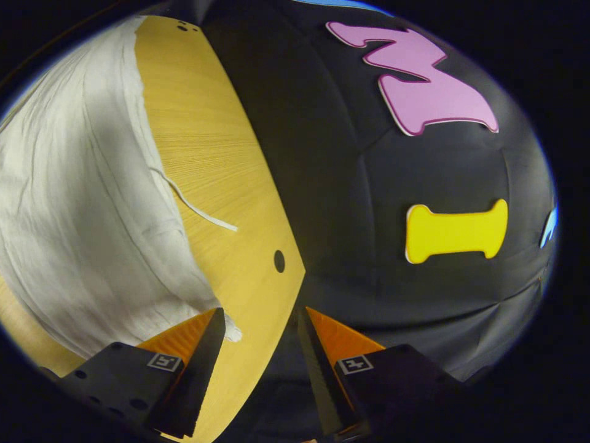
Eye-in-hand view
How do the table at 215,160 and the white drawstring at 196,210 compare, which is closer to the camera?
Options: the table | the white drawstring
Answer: the white drawstring
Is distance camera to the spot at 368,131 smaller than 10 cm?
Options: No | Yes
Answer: No
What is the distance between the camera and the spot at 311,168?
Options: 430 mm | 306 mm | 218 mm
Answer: 430 mm
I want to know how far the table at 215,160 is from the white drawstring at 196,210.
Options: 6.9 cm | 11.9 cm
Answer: 11.9 cm
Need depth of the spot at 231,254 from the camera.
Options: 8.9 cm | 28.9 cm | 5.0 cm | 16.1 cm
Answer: 28.9 cm
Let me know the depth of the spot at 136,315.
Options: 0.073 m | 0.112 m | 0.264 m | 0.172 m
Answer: 0.112 m
